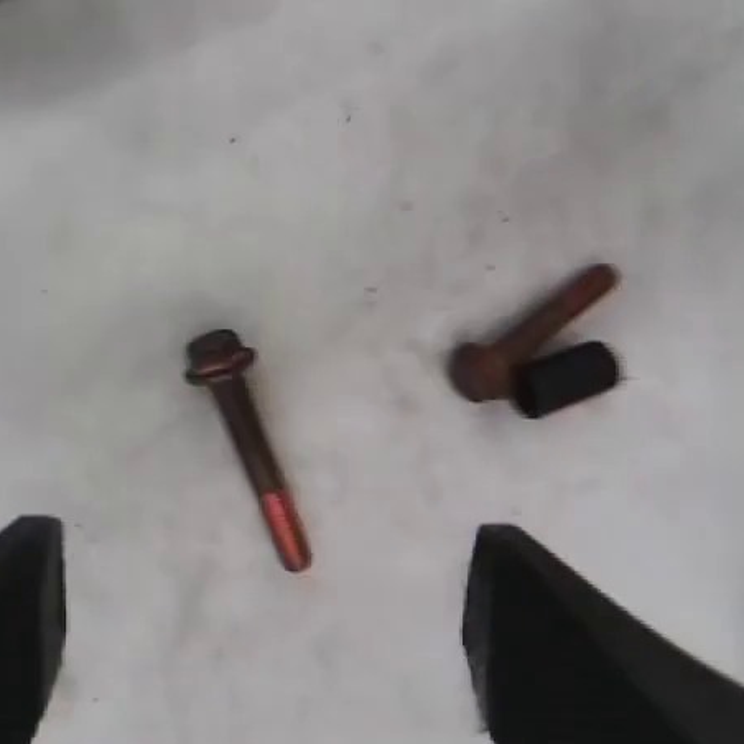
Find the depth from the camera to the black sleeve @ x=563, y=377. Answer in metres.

0.257 m

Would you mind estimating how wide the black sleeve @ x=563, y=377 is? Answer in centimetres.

1.8 cm

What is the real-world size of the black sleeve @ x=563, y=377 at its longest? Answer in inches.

1.5 in

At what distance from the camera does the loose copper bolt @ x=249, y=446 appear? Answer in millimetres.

229 mm

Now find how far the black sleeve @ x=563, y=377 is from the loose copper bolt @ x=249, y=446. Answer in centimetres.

10.4 cm

